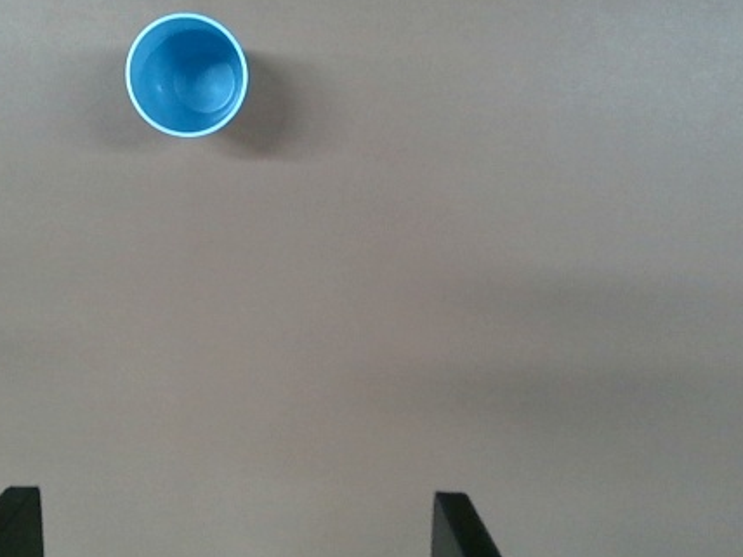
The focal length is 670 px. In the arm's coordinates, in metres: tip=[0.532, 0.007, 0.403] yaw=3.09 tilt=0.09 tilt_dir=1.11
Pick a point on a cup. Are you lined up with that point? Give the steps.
Cup: pixel (188, 77)
Going straight down, the gripper lands at: (286, 238)
Error right in the image ~ -0.077 m
Error up in the image ~ 0.131 m
Image right, in the arm's axes = (cos(yaw), sin(yaw)) = (cos(3.09), sin(3.09)) = (-0.999, 0.052)
Image up, in the arm's axes = (-sin(yaw), cos(yaw)) = (-0.052, -0.999)
Move = error right * image right + error up * image up = -0.077 * (-0.999, 0.052) + 0.131 * (-0.052, -0.999) = (0.070, -0.135) m
Goal = tip + move = (0.532, 0.007) + (0.070, -0.135) = (0.602, -0.128) m
Length of the move = sqrt(0.070**2 + (-0.135)**2) = 0.152 m
Lined up (within 0.02 m)? 0.152 >= 0.02, so no
